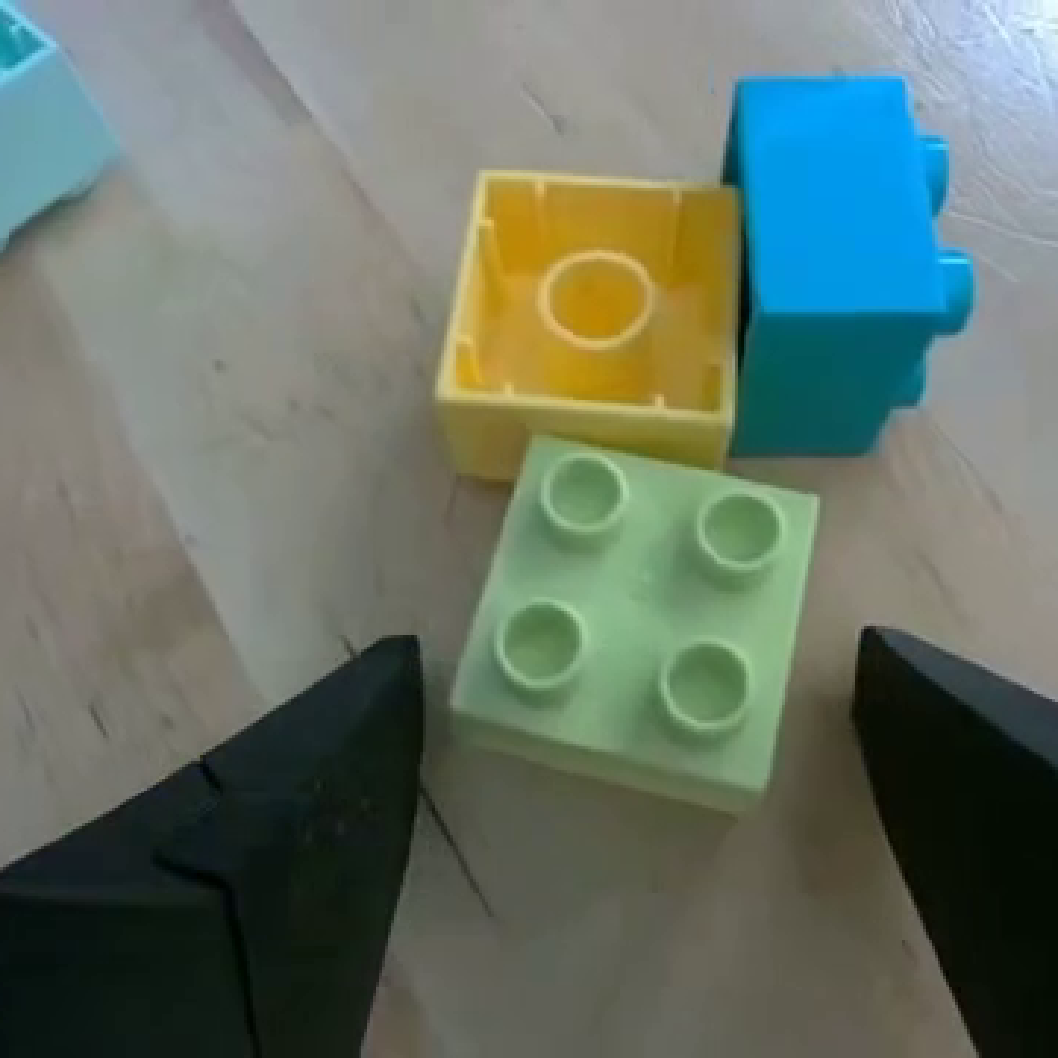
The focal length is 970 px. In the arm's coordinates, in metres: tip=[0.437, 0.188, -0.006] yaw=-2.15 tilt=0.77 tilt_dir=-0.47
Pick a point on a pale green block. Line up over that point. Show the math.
Pale green block: pixel (639, 621)
Going straight down, the gripper lands at: (660, 690)
Gap right in the image: about -0.002 m
Gap up in the image: about 0.003 m
Image right, in the arm's axes = (cos(yaw), sin(yaw)) = (cos(-2.15), sin(-2.15)) = (-0.547, -0.837)
Image up, in the arm's axes = (-sin(yaw), cos(yaw)) = (0.837, -0.547)
Move = gap right * image right + gap up * image up = -0.002 * (-0.547, -0.837) + 0.003 * (0.837, -0.547) = (0.004, 0.000) m
Goal = tip + move = (0.437, 0.188) + (0.004, 0.000) = (0.441, 0.188) m
Length of the move = sqrt(0.004^2 + 0.000^2) = 0.004 m
Lined up to begin with (within 0.02 m)? 0.004 < 0.02, so yes
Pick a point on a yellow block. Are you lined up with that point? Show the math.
Yellow block: pixel (589, 321)
Going straight down, the gripper lands at: (660, 690)
Gap right in the image: about -0.007 m
Gap up in the image: about 0.041 m
Image right, in the arm's axes = (cos(yaw), sin(yaw)) = (cos(-2.15), sin(-2.15)) = (-0.547, -0.837)
Image up, in the arm's axes = (-sin(yaw), cos(yaw)) = (0.837, -0.547)
Move = gap right * image right + gap up * image up = -0.007 * (-0.547, -0.837) + 0.041 * (0.837, -0.547) = (0.038, -0.017) m
Goal = tip + move = (0.437, 0.188) + (0.038, -0.017) = (0.475, 0.171) m
Length of the move = sqrt(0.038^2 + (-0.017)^2) = 0.042 m
Lined up (within 0.02 m)? 0.042 >= 0.02, so no
